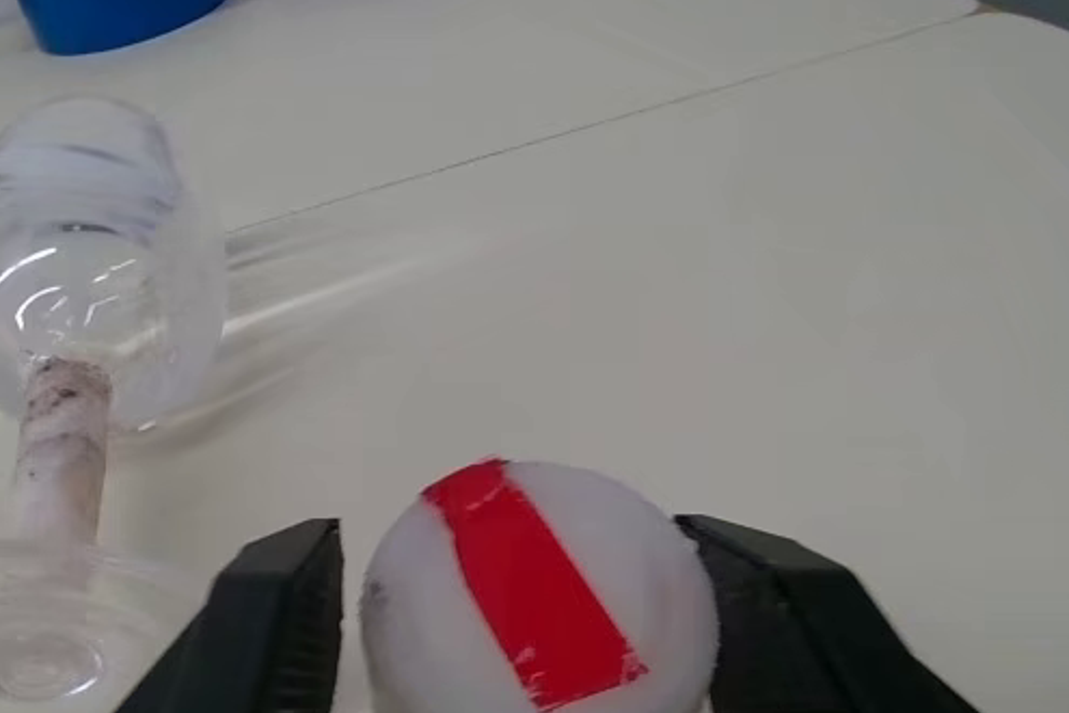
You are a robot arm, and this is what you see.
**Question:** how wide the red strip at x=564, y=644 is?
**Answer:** 1.1 centimeters

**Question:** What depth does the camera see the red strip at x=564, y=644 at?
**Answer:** 8.1 centimeters

